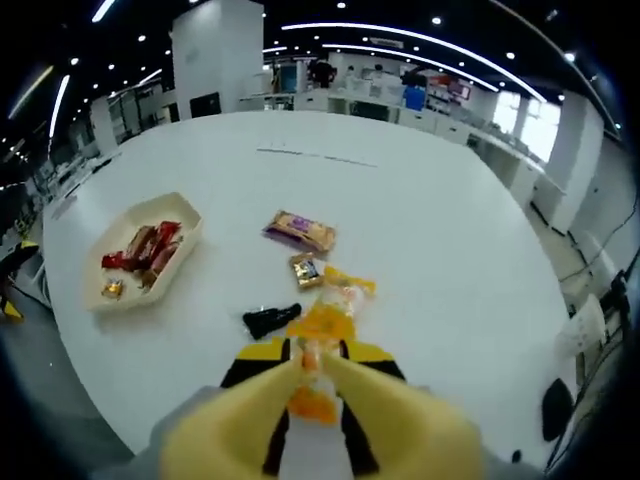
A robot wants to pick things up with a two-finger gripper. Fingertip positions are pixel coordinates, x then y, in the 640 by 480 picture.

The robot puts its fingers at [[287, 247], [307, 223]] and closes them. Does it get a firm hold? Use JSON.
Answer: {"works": true}

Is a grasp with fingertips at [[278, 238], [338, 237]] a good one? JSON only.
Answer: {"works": false, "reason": "slips"}

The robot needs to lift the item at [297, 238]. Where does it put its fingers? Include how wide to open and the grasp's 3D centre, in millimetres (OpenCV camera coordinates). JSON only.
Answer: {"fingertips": [[293, 259], [321, 221]], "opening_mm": 71, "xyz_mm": [-8, -10, 244]}

